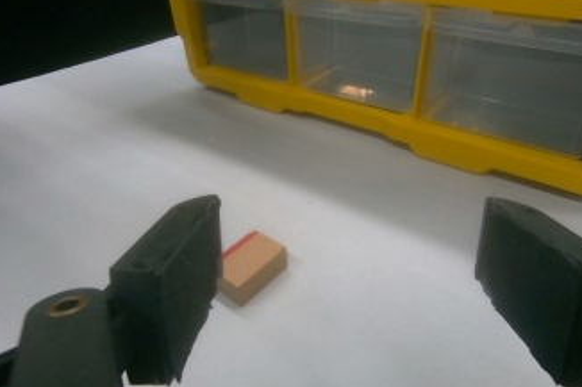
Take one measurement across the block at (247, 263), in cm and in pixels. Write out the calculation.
True size ≈ 2.7 cm
Opposite edges: (232, 247), (267, 285)
Size in the image = √((267 − 232)² + (285 − 247)²) = 52 px
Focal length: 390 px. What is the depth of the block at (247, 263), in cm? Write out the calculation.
Distance = focal length × true size ÷ size in the image = 390 × 2.7 ÷ 52 = 20.2 cm
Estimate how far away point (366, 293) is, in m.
0.197
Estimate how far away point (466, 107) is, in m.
0.275
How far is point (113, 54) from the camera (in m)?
0.552
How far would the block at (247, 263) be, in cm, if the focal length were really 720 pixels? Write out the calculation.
Distance = focal length × true size ÷ size in the image = 720 × 2.7 ÷ 52 = 37.4 cm
